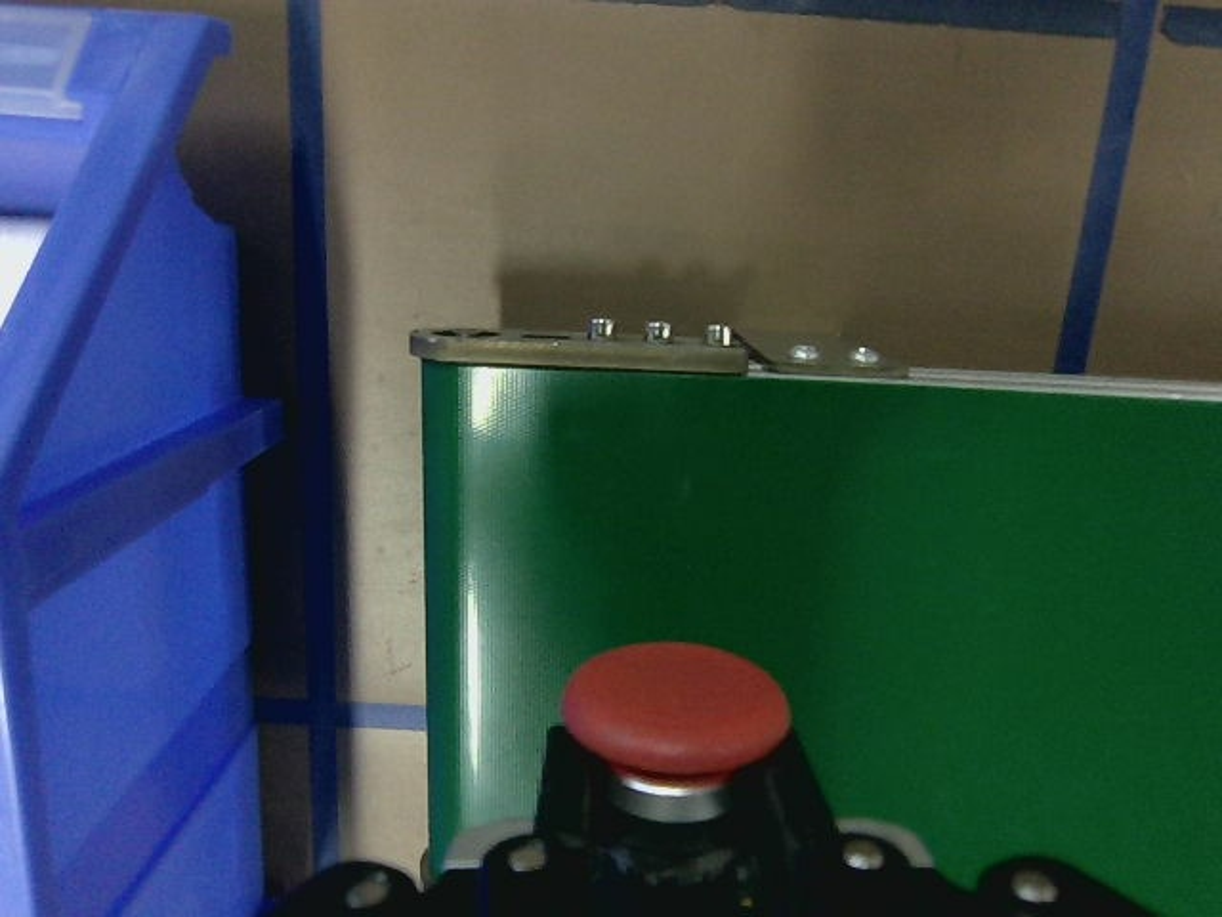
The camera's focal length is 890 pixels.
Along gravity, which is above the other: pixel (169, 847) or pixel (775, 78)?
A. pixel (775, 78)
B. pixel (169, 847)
B
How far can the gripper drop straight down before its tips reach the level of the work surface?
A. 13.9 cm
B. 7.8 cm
A
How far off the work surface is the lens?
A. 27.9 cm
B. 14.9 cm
A
